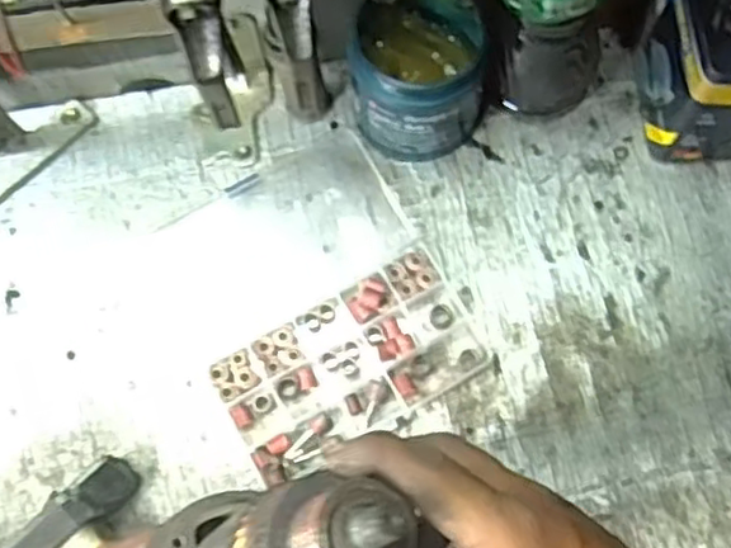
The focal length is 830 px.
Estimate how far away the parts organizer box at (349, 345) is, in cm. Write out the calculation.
Edges: (242, 439), (465, 307)
True size: about 17.2 cm
Size in pixels = sqrt((465 - 242)^2 + (439 - 307)^2) = 259 px
Depth = focal length * true size / size in pixels = 830 * 17.2 / 259 = 55.1 cm
